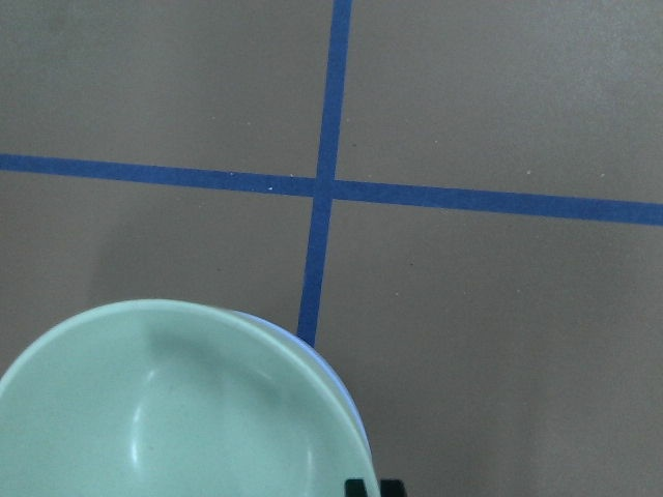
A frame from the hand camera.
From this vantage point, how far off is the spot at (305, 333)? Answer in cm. 23.8 centimeters
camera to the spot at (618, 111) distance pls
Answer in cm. 21.9 centimeters
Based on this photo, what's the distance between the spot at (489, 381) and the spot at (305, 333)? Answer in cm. 9.0 centimeters
